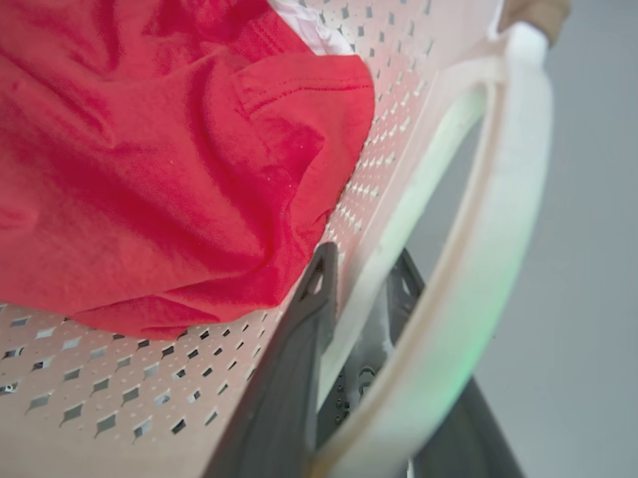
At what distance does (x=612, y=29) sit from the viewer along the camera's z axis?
0.341 meters

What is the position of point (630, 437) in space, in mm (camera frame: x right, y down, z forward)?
(340, 220, 327)

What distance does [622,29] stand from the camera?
0.339 m

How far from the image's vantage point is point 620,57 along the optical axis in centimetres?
34.4

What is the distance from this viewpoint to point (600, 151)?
35.1 centimetres

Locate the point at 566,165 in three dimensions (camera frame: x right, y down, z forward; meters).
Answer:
(0.279, -0.083, 0.351)

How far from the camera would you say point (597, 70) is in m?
0.349

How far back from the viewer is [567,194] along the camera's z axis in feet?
1.122

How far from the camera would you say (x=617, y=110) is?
13.76 inches

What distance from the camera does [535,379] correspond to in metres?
0.312

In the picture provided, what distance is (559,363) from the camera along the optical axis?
0.308 m
